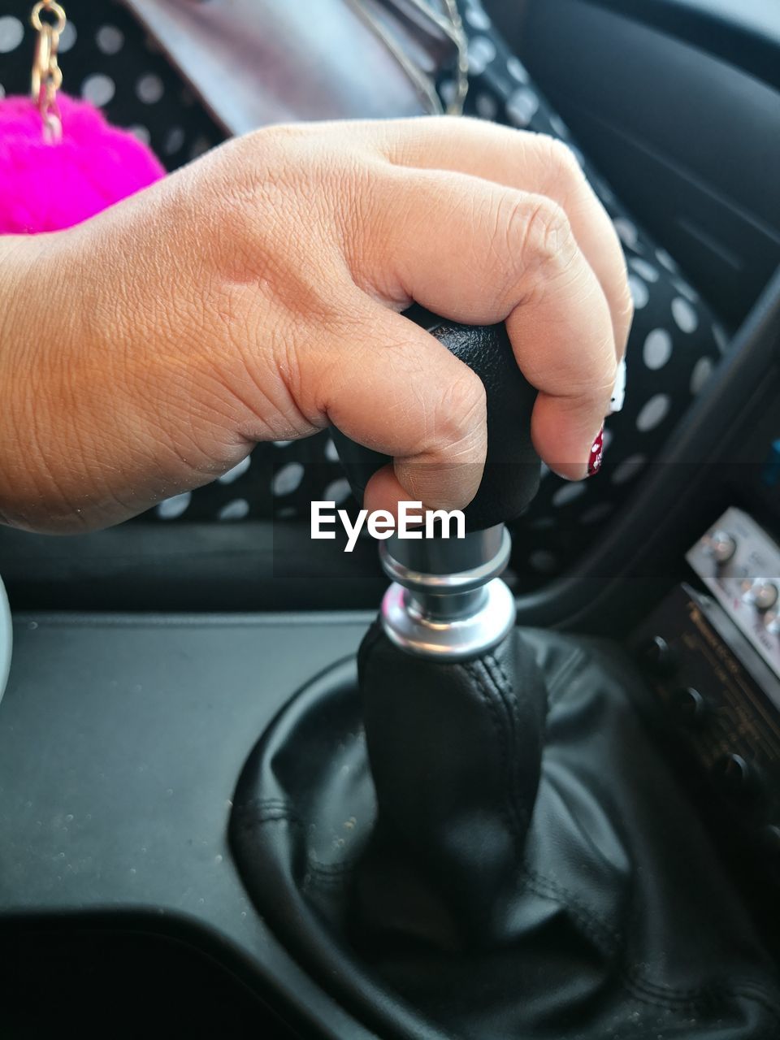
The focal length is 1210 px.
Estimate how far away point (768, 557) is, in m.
0.583
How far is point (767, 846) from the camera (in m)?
0.552
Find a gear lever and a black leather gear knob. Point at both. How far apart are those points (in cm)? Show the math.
Gear lever: pixel (467, 565), depth ≈ 43.8 cm
Black leather gear knob: pixel (502, 423), depth ≈ 39.9 cm
Offset across the image ≈ 4.9 cm
Depth offset = 43.8 - 39.9 = 3.9 cm
Straight-line distance = sqrt(offset across the image^2 + depth offset^2) = sqrt(4.9^2 + 3.9^2) = 6.3 cm
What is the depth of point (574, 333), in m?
0.385
